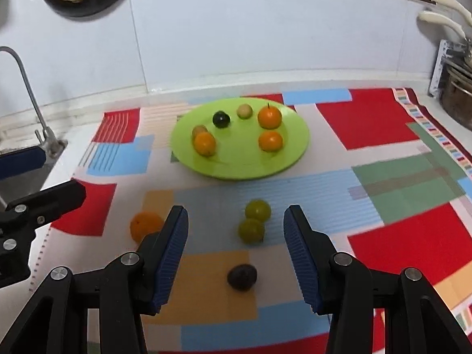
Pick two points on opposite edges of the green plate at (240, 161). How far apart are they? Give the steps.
Physical span ≈ 21.7 cm
Edge pixels: (170, 139), (310, 139)
Span in the image = 310 - 170 = 140 px
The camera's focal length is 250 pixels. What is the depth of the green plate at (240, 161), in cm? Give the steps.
Depth = focal length × physical span / span in the image = 250 × 21.7 / 140 = 38.8 cm
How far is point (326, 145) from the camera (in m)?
0.38
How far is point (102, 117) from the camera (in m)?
0.49
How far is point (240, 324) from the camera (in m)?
0.18
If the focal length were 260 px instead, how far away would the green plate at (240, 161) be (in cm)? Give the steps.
Depth = focal length × physical span / span in the image = 260 × 21.7 / 140 = 40.3 cm
